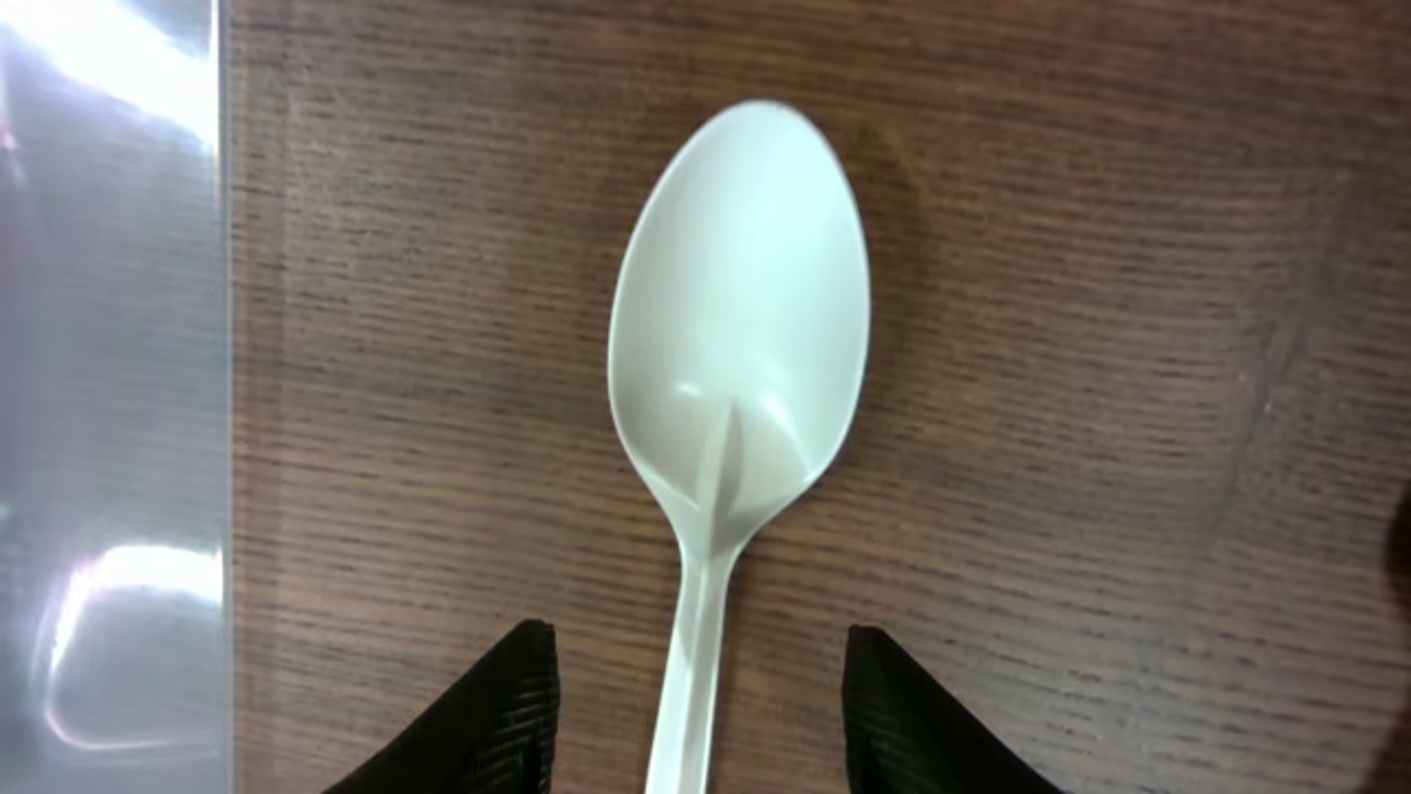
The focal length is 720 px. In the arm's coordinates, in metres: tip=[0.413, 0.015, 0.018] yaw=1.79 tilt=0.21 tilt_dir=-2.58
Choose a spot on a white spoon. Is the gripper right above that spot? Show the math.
White spoon: at (741, 307)
Going straight down, the gripper lands at: (708, 578)
Error right in the picture ≈ 0.005 m
Error up in the picture ≈ 0.044 m
Picture right, in the arm's axes = (cos(yaw), sin(yaw)) = (cos(1.79), sin(1.79)) = (-0.217, 0.976)
Picture up, in the arm's axes = (-sin(yaw), cos(yaw)) = (-0.976, -0.217)
Move = error right × picture right + error up × picture up = 0.005 × (-0.217, 0.976) + 0.044 × (-0.976, -0.217) = (-0.044, -0.005) m
Target = tip + move = (0.413, 0.015) + (-0.044, -0.005) = (0.369, 0.010) m
Distance to move = √((-0.044)² + (-0.005)²) = 0.044 m
Lined up (within 0.02 m)? 0.044 ≥ 0.02, so no
